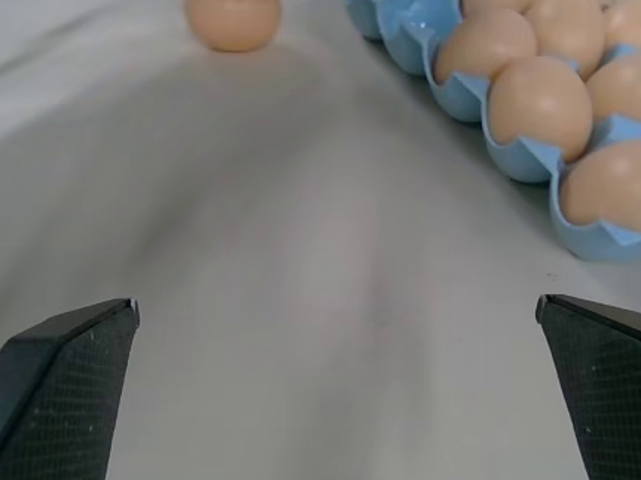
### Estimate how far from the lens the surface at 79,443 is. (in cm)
7.4 centimeters

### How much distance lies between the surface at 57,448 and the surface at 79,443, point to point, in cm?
0.7 centimeters

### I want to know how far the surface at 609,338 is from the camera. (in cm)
8.2 centimeters

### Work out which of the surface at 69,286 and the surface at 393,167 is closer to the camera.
the surface at 69,286

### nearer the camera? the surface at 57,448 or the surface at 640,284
the surface at 57,448

